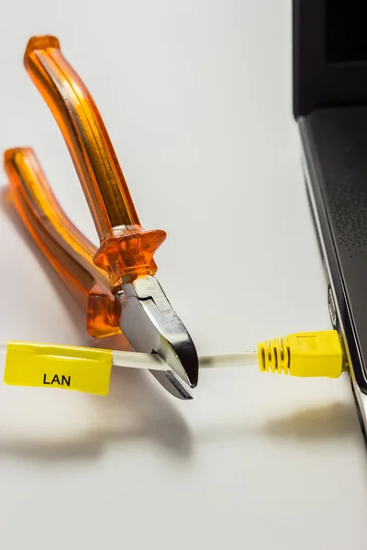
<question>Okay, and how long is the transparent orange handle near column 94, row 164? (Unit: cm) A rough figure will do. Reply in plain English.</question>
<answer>It comes to about 8 cm.</answer>
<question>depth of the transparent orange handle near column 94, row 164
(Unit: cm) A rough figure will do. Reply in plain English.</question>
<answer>The depth is 36 cm.</answer>
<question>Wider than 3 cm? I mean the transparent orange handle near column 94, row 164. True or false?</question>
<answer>false</answer>
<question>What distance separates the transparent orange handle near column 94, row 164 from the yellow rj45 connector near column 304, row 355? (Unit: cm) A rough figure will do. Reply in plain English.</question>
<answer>roughly 9 cm</answer>
